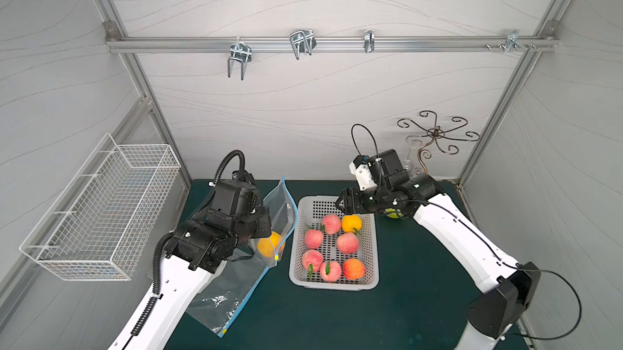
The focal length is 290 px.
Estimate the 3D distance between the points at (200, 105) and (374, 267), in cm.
79.7
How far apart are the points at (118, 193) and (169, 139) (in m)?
0.37
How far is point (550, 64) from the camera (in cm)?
82.1
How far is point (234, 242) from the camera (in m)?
0.49
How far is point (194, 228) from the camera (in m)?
0.45
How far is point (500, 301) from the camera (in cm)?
43.7
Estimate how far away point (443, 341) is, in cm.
82.8
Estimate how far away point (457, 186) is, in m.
1.24
